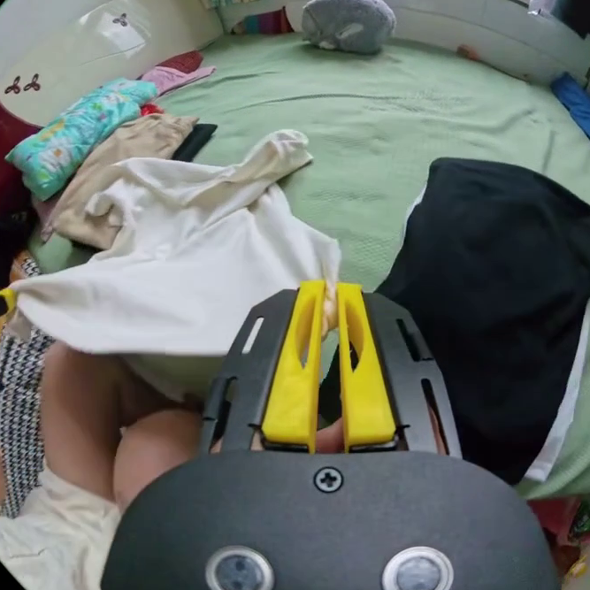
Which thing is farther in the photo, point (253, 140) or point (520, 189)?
point (253, 140)

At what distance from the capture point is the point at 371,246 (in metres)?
0.405

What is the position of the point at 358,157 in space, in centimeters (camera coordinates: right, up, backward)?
(13.7, 31.8, -50.2)

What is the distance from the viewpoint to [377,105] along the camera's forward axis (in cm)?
59.3

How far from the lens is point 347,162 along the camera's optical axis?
500 mm

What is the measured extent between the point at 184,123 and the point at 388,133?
0.542 metres

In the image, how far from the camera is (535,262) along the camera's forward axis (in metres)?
0.231

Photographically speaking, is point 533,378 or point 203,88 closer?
point 533,378

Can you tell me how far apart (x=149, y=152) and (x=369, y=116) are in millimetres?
603

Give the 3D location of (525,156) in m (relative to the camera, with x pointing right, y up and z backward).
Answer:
(0.629, 0.399, -0.423)

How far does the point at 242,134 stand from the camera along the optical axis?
24.06 inches

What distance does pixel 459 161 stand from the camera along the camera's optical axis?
0.332 metres

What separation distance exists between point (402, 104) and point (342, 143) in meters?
0.323

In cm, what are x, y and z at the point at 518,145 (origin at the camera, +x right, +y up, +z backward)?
(63.5, 44.9, -44.4)

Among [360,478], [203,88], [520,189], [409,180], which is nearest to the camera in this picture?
[360,478]

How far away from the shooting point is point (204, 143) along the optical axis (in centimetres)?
62.1

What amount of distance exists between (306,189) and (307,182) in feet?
0.071

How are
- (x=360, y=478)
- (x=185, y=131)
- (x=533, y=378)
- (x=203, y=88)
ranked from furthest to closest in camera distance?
(x=203, y=88) → (x=185, y=131) → (x=533, y=378) → (x=360, y=478)

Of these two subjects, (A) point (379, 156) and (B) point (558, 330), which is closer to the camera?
(B) point (558, 330)

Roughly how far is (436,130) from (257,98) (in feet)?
1.968

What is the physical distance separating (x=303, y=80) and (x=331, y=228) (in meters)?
0.758

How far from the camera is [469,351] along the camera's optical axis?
23.8 cm

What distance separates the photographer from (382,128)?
525 mm
